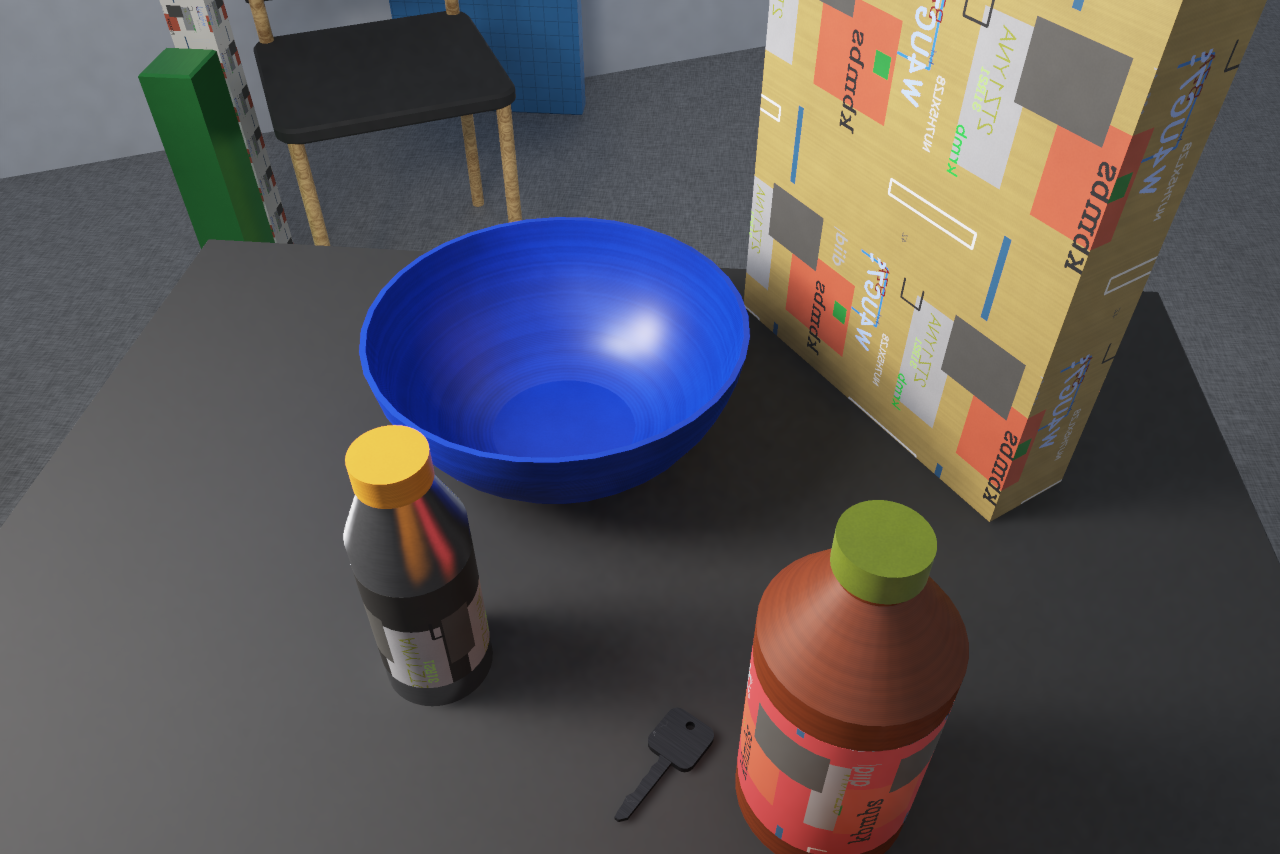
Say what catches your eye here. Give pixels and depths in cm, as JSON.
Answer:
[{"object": "key", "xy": [670, 752], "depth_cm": 42.0}]

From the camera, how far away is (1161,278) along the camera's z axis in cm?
219.9

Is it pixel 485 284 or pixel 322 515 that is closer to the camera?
pixel 322 515

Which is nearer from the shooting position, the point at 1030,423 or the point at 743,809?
the point at 743,809

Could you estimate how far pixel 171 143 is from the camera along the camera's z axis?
1.634 meters

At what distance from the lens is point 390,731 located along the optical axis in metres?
0.431

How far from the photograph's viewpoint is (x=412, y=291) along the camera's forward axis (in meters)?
0.546

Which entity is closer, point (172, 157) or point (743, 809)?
point (743, 809)

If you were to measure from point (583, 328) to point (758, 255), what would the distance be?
0.375 feet

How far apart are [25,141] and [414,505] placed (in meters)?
2.658

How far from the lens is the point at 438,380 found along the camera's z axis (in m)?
0.556

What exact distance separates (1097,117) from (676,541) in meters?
0.265

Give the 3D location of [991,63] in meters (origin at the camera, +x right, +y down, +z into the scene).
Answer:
(0.141, -0.146, 0.404)

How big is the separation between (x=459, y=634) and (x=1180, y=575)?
346mm

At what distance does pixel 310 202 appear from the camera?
1844 mm

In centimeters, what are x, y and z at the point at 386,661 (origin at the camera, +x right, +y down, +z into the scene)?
(-10.8, 10.0, 42.7)

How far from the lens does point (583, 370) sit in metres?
0.589

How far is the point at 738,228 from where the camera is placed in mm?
2345
